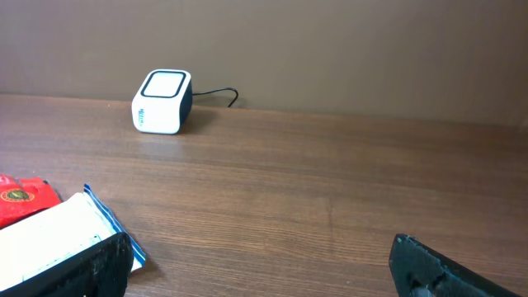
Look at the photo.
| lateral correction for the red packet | left |
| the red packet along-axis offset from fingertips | 180 millimetres |
